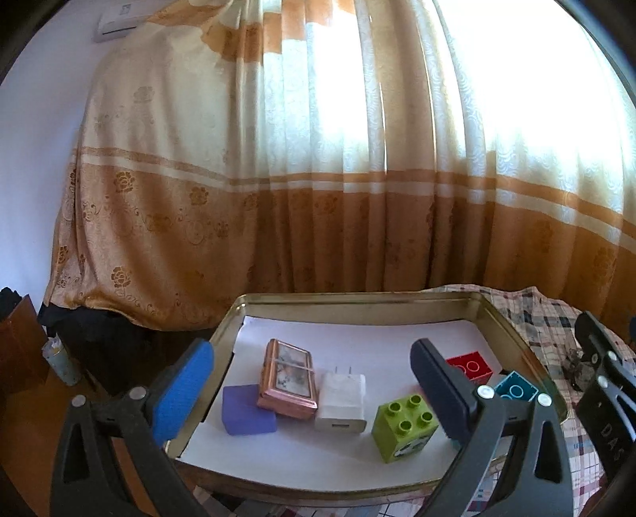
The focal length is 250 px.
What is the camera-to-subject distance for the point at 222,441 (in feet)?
0.473

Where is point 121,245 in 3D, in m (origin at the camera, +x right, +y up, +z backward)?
(-0.668, 0.094, -0.658)

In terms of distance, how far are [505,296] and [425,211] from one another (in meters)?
0.319

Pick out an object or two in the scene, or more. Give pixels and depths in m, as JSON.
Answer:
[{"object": "copper-framed box", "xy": [288, 380], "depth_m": 0.170}, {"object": "metal tray", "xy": [358, 304], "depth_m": 0.263}]

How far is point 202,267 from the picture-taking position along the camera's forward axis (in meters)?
0.949

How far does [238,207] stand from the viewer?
107.6cm

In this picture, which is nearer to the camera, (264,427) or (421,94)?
(264,427)

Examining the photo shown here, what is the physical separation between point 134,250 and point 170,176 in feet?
0.977

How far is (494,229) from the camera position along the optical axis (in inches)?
17.00

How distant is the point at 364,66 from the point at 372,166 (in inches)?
12.74

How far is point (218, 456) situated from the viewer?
132 millimetres

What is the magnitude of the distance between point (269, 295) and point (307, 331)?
58 millimetres

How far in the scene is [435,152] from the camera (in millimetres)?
493

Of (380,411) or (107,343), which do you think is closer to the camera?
(380,411)

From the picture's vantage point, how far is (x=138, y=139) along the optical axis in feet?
1.965

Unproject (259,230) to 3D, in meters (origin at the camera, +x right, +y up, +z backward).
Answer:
(-0.253, 0.208, -1.167)

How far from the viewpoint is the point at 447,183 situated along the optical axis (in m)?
0.511

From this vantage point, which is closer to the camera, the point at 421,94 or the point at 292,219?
the point at 421,94
